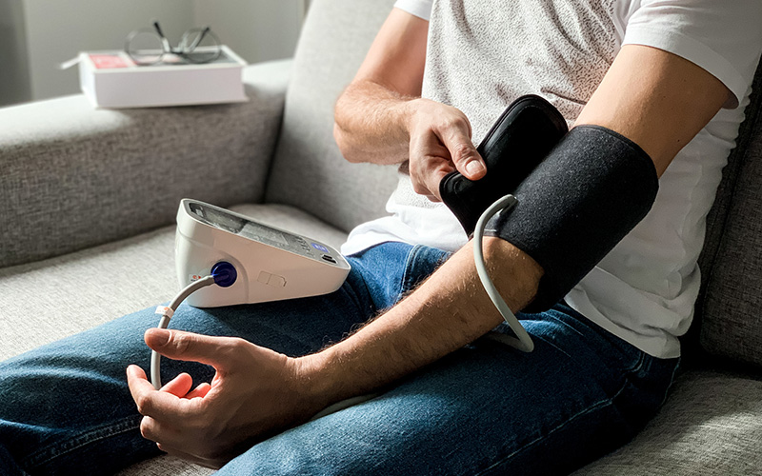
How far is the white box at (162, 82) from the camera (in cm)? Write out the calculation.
Edge pixels: (80, 82), (243, 75)
Actual span: about 30.5 cm
Span in pixels = sqrt((243 - 80)^2 + (82 - 75)^2) = 163 px
Focal length: about 750 px
Depth = focal length * actual span / span in pixels = 750 * 30.5 / 163 = 140.3 cm
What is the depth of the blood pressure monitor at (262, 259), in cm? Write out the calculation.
Edge pixels: (176, 216), (350, 271)
Actual span: about 20.9 cm
Span in pixels = sqrt((350 - 176)^2 + (271 - 216)^2) = 182 px
Depth = focal length * actual span / span in pixels = 750 * 20.9 / 182 = 86.1 cm
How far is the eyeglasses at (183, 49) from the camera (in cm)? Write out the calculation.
Edge pixels: (123, 48), (221, 44)
Actual span: about 19.9 cm
Span in pixels = sqrt((221 - 123)^2 + (48 - 44)^2) = 98 px
Depth = focal length * actual span / span in pixels = 750 * 19.9 / 98 = 152.3 cm
